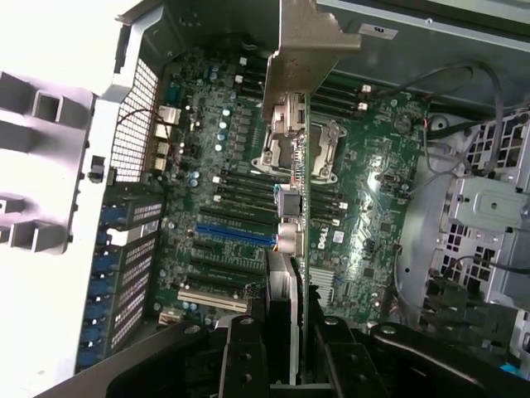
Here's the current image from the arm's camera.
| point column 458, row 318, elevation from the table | 8 cm |
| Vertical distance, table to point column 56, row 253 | 0 cm |
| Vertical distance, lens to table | 40 cm |
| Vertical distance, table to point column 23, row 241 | 3 cm |
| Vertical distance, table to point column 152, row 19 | 15 cm |
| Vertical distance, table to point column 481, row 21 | 15 cm |
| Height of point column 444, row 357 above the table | 31 cm |
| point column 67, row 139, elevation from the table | 0 cm |
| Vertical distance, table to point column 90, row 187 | 16 cm |
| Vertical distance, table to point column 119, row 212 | 13 cm |
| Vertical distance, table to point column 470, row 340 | 8 cm |
